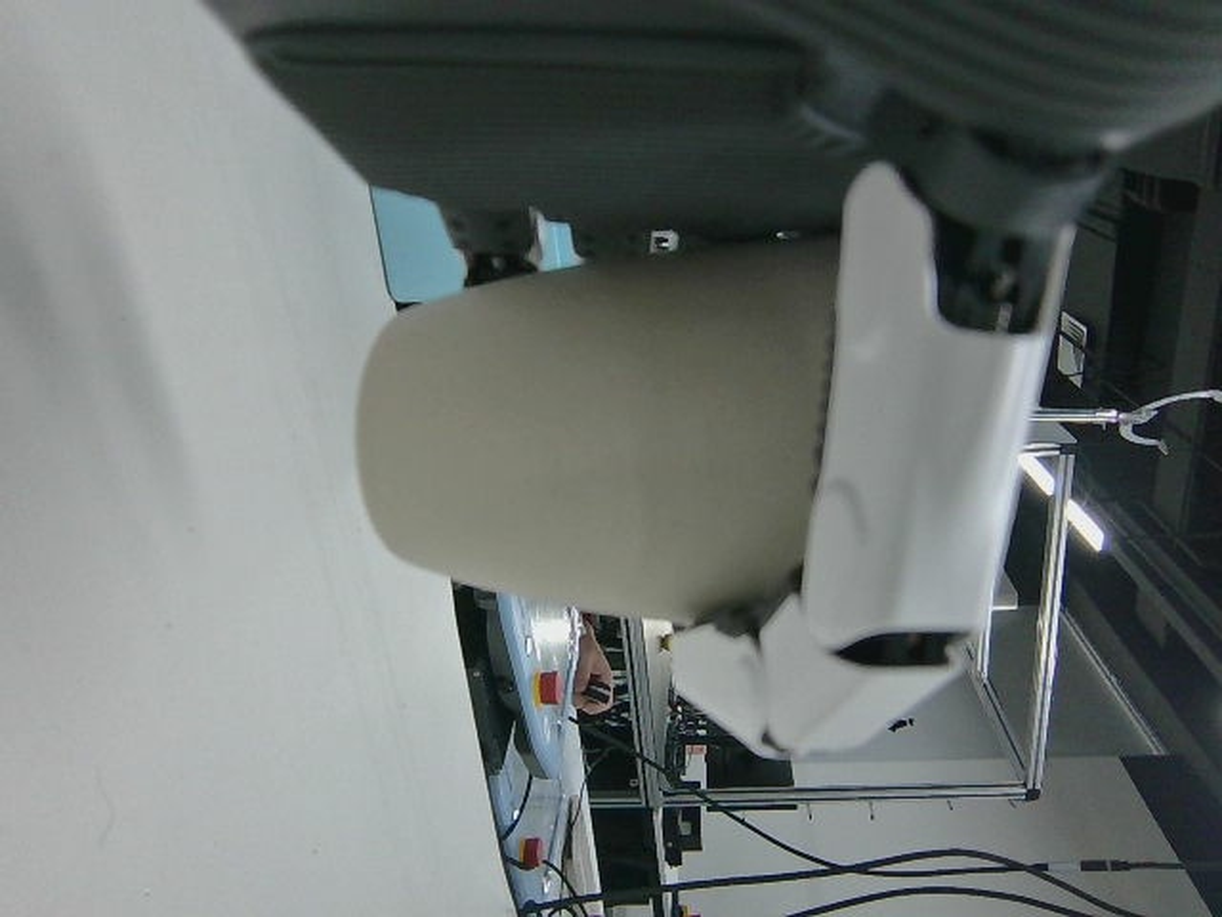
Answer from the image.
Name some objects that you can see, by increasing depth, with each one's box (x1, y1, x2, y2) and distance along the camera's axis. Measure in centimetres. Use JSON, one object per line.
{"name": "red emergency stop button", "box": [535, 671, 563, 705], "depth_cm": 77.1}
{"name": "red emergency stop button", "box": [519, 837, 544, 869], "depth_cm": 92.7}

